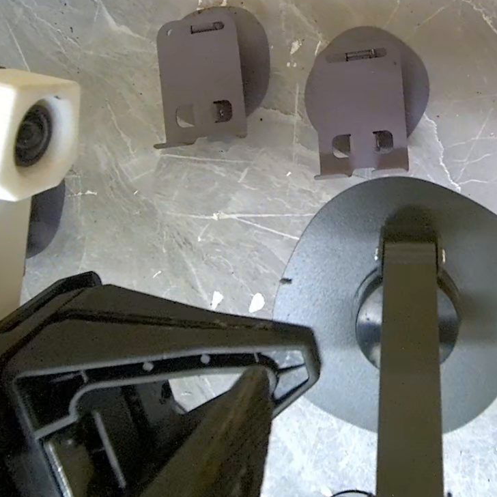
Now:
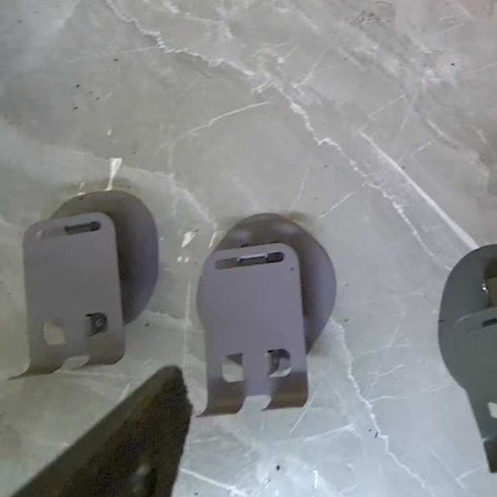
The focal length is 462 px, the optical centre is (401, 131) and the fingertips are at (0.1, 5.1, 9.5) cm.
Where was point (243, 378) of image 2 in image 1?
[351, 154]
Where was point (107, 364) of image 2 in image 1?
[233, 142]
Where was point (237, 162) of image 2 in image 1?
out of view
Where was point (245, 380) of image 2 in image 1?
[353, 156]
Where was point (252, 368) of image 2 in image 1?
[359, 146]
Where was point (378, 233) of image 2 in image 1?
[468, 42]
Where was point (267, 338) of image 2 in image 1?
[373, 121]
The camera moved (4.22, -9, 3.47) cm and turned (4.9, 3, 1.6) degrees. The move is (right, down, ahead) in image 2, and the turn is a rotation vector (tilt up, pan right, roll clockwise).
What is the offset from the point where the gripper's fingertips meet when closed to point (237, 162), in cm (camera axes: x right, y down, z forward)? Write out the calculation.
Match in image 1: out of view, so can't triangulate
Depth ~ 30.0 cm
Right of the camera = (x - centre x) * depth / focal length = (237 - 401) * 30.0 / 462 = -10.6 cm
Down from the camera = (y - centre y) * depth / focal length = (162 - 131) * 30.0 / 462 = 2.0 cm
Offset = (right, down, depth) - fingertips = (-10.6, 2.0, 30.0) - (0.1, 5.1, 9.5) = (-10.7, -3.1, 20.5) cm
Between the fingers? no
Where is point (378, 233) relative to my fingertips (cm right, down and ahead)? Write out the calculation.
Match in image 1: (468, 42)
Lens distortion: small, but non-square pixels can throw off triangulation
Depth ~ 28.6 cm
Right of the camera ~ -1.5 cm
Down from the camera ~ 5.9 cm
Offset = (right, down, depth) - fingertips = (-1.5, 5.9, 28.6) - (0.1, 5.1, 9.5) = (-1.6, 0.8, 19.1) cm
Between the fingers? no
